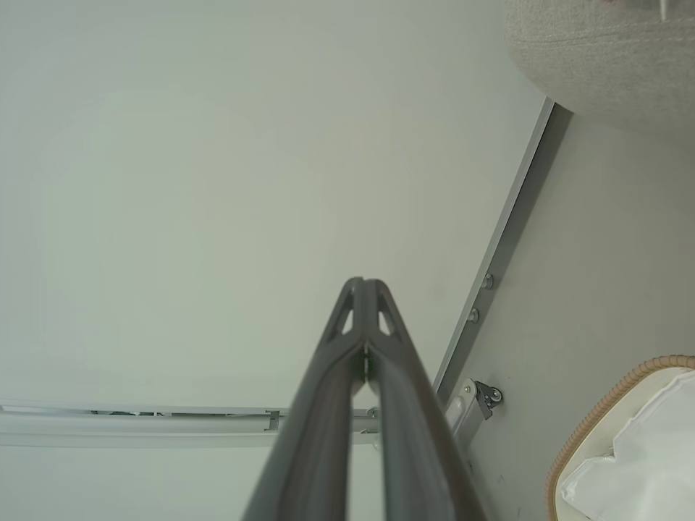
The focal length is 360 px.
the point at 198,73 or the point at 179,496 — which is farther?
the point at 179,496

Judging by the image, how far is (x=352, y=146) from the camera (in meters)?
0.599

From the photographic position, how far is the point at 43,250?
62.3 centimetres

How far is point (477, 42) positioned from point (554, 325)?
49.7cm

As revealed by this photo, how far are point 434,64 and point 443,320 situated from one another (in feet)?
1.709

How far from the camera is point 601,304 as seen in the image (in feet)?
1.771

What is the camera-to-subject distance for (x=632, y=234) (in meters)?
0.498

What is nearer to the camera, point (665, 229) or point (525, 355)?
point (665, 229)

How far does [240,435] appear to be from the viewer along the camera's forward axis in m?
0.781

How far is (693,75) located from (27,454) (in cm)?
115.2

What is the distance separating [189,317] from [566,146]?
31.61 inches

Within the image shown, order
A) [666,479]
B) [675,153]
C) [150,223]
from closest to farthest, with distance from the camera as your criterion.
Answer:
[666,479], [675,153], [150,223]

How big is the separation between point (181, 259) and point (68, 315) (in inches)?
10.52

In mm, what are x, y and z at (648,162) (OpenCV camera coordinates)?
(426, -139, 483)

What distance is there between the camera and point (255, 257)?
0.683 meters

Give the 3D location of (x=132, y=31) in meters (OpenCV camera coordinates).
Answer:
(-0.302, -0.323, 0.491)

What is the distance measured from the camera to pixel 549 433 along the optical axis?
0.618 m

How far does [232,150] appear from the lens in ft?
1.918

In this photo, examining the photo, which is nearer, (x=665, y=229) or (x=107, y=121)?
(x=665, y=229)

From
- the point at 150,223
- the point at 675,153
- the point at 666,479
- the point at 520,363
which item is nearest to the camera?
the point at 666,479

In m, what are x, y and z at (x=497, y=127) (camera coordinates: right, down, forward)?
(0.259, -0.228, 0.603)

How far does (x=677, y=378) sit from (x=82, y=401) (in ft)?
3.495

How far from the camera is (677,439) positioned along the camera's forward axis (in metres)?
0.352
